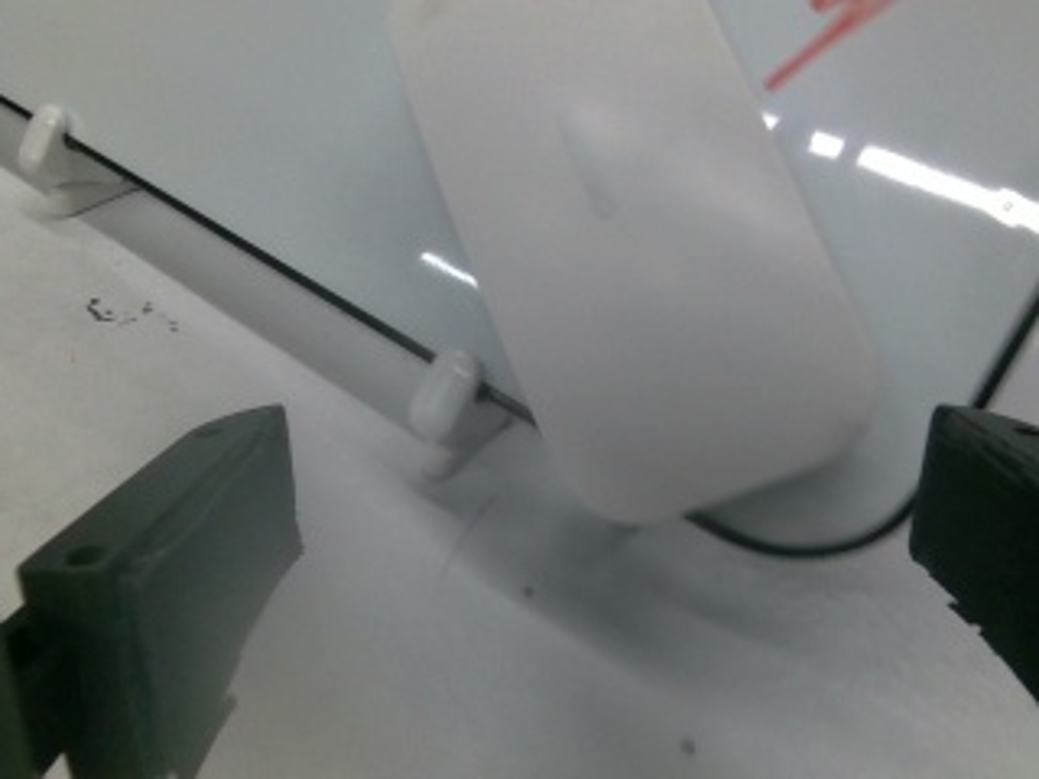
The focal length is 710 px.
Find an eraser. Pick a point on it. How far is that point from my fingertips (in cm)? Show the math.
Where the fingertips would meet: at (596, 430), depth ~ 11.2 cm
Eraser: at (634, 245), depth ~ 13.6 cm
Forward = object depth - fingertip depth = 13.6 - 11.2 = 2.4 cm
Right of the fingertips ~ 0.9 cm
Down from the fingertips ~ -3.4 cm
Distance = sqrt(forward**2 + right**2 + down**2) = sqrt(2.4**2 + 0.9**2 + (-3.4)**2) = 4.3 cm
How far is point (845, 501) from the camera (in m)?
0.139
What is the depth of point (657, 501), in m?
0.136
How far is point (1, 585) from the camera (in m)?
0.152
